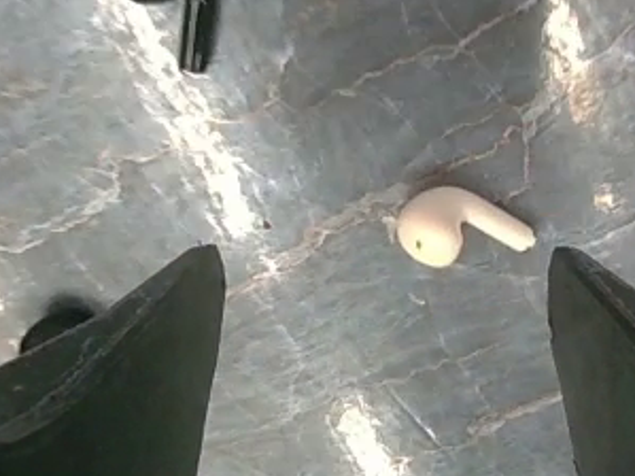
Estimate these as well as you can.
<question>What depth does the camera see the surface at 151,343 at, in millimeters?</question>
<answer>~110 mm</answer>
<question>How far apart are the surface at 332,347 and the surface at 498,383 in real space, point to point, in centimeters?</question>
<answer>~4.3 cm</answer>
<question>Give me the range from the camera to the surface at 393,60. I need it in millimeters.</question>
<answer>~172 mm</answer>
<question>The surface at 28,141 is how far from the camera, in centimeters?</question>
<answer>~18.9 cm</answer>
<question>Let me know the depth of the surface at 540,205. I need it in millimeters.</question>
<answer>~186 mm</answer>
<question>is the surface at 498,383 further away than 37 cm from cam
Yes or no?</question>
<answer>no</answer>
